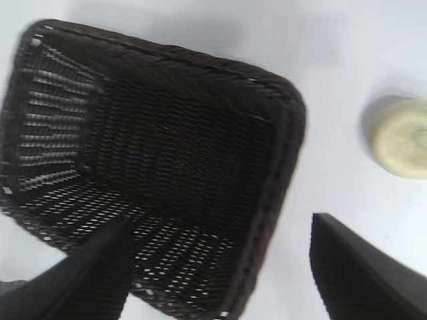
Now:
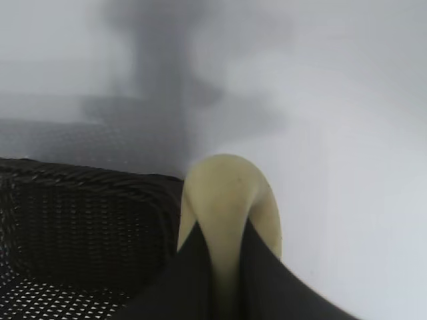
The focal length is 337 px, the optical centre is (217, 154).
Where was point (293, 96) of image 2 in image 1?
out of view
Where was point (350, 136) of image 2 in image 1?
out of view
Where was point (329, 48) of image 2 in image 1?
out of view
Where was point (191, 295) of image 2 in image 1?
on the gripper
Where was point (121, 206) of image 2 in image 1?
[202, 131]
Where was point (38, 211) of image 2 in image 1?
[115, 119]
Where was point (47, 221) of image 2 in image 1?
[121, 131]
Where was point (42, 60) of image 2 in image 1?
out of view
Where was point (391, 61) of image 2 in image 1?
out of view
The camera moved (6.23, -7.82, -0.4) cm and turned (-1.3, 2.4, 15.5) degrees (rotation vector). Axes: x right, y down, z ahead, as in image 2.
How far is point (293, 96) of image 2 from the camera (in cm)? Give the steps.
Same point in image 1: out of view, so can't triangulate
Depth by eye ≈ 27.6 cm
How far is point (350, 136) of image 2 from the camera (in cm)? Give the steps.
Same point in image 1: out of view, so can't triangulate
Depth by eye ≈ 26.7 cm
